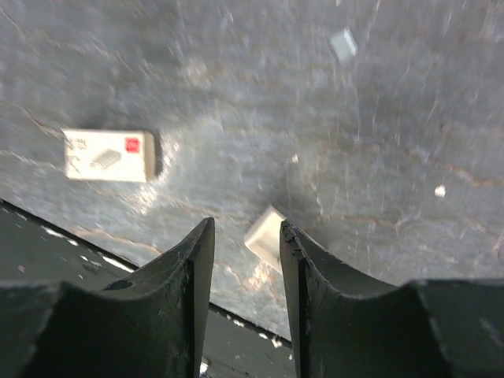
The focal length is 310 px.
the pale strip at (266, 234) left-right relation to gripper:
Right
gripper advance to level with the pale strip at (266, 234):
1.1 inches
